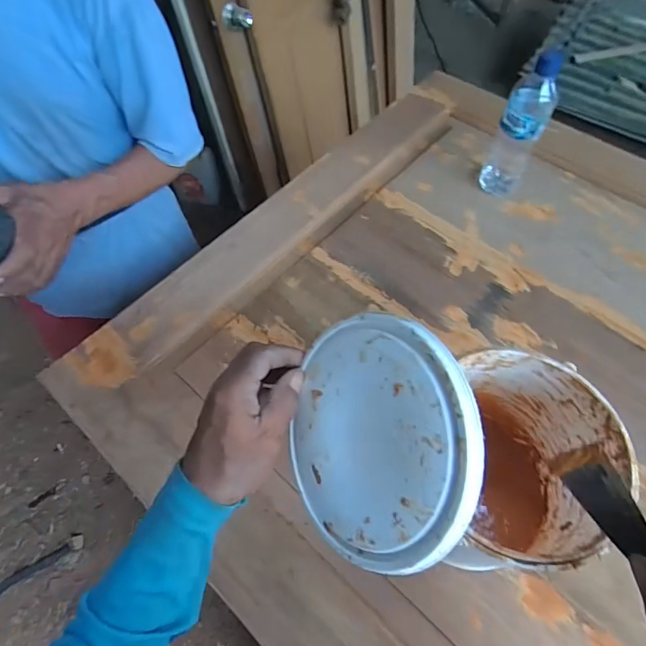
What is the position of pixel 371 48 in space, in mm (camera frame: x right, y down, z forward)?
(196, -1114, 1743)

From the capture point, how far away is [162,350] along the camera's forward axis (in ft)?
2.057

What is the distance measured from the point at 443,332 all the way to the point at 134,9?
587mm

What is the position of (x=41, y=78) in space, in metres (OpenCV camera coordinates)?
(-0.356, -0.309, 0.542)

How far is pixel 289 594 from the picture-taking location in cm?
47.1

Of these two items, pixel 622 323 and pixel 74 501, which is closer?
pixel 622 323

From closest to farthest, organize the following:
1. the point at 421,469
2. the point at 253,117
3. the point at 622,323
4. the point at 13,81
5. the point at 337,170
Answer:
1. the point at 421,469
2. the point at 13,81
3. the point at 622,323
4. the point at 337,170
5. the point at 253,117

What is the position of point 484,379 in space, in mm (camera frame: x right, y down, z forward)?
(174, 61, 464)

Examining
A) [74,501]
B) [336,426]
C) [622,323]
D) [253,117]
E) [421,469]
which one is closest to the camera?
[421,469]

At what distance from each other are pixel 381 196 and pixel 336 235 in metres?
0.123

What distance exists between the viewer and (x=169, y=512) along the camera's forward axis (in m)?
0.310

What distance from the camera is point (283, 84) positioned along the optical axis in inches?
66.91

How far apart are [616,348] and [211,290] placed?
603 mm

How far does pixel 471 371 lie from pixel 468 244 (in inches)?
13.51

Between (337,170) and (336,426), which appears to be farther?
(337,170)

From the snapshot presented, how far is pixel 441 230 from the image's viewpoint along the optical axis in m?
0.736

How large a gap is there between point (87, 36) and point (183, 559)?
0.606m

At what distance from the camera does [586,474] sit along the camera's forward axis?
30.4 centimetres

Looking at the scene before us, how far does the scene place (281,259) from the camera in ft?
2.337

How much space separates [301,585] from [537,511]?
28.2 centimetres

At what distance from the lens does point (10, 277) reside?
0.475 metres

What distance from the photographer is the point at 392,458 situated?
27.9cm

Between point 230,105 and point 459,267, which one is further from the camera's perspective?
point 230,105
